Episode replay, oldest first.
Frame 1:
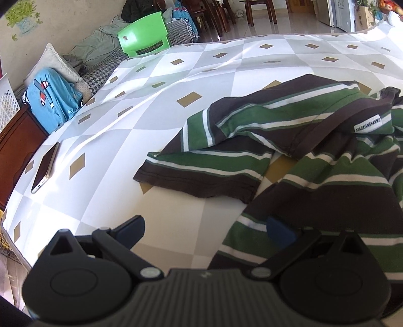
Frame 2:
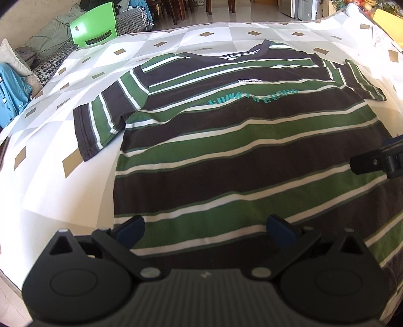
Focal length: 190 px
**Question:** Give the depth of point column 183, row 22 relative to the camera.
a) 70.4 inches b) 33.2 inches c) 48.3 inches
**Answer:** a

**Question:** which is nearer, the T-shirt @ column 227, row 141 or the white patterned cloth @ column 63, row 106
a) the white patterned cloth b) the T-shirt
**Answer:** b

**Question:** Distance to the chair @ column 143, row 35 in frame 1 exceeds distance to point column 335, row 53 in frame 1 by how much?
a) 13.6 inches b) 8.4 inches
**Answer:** a

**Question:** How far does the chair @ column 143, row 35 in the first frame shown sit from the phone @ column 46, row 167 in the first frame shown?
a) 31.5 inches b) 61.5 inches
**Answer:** a

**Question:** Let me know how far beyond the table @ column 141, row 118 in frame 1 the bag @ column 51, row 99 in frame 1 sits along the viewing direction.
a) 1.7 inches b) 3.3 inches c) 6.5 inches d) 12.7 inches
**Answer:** c

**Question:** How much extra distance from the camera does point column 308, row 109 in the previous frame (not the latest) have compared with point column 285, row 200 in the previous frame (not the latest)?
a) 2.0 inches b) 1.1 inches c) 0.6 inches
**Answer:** b

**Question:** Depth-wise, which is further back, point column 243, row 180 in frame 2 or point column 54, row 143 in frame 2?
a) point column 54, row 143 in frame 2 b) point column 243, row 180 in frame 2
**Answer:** a

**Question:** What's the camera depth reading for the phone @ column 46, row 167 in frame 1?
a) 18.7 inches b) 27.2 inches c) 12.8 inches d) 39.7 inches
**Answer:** c

